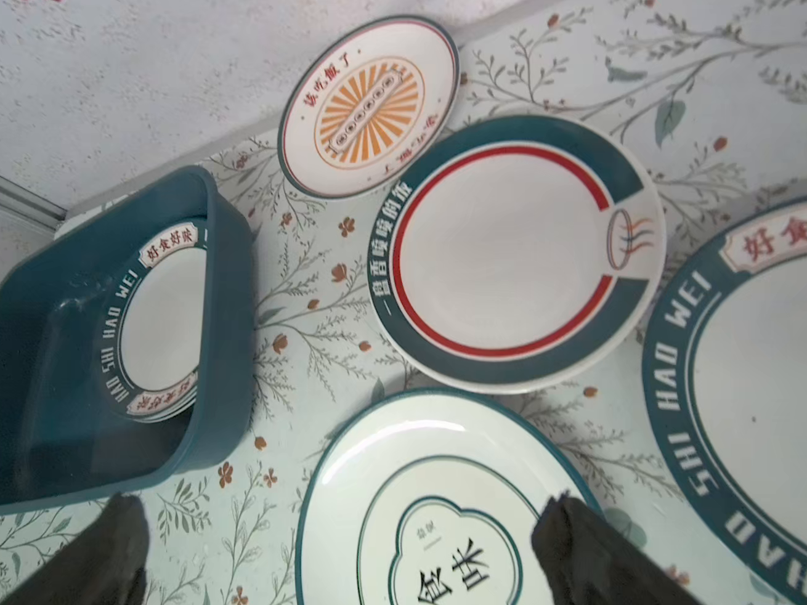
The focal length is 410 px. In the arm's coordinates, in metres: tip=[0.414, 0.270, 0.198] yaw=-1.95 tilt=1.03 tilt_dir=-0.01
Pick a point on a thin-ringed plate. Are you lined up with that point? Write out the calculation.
Thin-ringed plate: at (437, 541)
Going straight down, the gripper lands at: (509, 509)
Offset right in the image ≈ -0.043 m
Offset up in the image ≈ -0.016 m
Image right, in the arm's axes = (cos(yaw), sin(yaw)) = (cos(-1.95), sin(-1.95)) = (-0.370, -0.929)
Image up, in the arm's axes = (-sin(yaw), cos(yaw)) = (0.929, -0.370)
Move = offset right × image right + offset up × image up = -0.043 × (-0.370, -0.929) + (-0.016) × (0.929, -0.370) = (0.001, 0.046) m
Target = tip + move = (0.414, 0.270) + (0.001, 0.046) = (0.415, 0.316) m
Length of the move = √(0.001² + 0.046²) = 0.046 m
Lined up (within 0.02 m)? 0.046 ≥ 0.02, so no
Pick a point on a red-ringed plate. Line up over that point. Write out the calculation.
Red-ringed plate: at (514, 253)
Going straight down, the gripper lands at: (509, 509)
Offset right in the image ≈ 0.029 m
Offset up in the image ≈ 0.142 m
Image right, in the arm's axes = (cos(yaw), sin(yaw)) = (cos(-1.95), sin(-1.95)) = (-0.370, -0.929)
Image up, in the arm's axes = (-sin(yaw), cos(yaw)) = (0.929, -0.370)
Move = offset right × image right + offset up × image up = 0.029 × (-0.370, -0.929) + 0.142 × (0.929, -0.370) = (0.121, -0.079) m
Target = tip + move = (0.414, 0.270) + (0.121, -0.079) = (0.535, 0.191) m
Length of the move = √(0.121² + (-0.079)²) = 0.145 m
Already lined up (within 0.02 m)? 0.145 ≥ 0.02, so no
